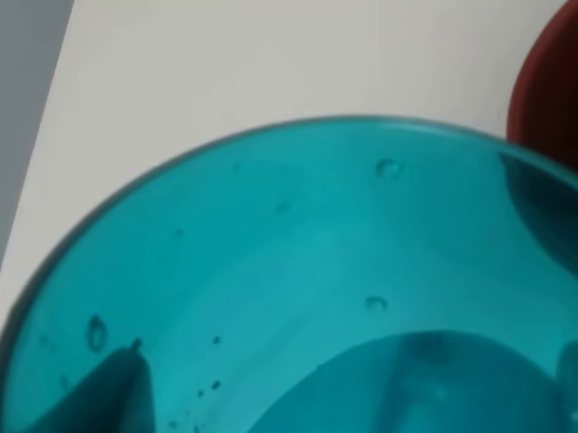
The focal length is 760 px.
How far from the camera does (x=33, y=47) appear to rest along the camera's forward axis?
557 millimetres

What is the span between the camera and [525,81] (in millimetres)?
187

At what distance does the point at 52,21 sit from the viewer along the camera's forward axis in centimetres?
57.2

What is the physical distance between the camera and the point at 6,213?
531mm

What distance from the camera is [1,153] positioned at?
1.740ft

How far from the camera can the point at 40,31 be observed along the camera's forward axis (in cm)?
56.4

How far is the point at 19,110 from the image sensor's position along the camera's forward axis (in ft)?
1.78

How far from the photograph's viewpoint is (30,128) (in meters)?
0.55

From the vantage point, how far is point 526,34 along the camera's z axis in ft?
0.86
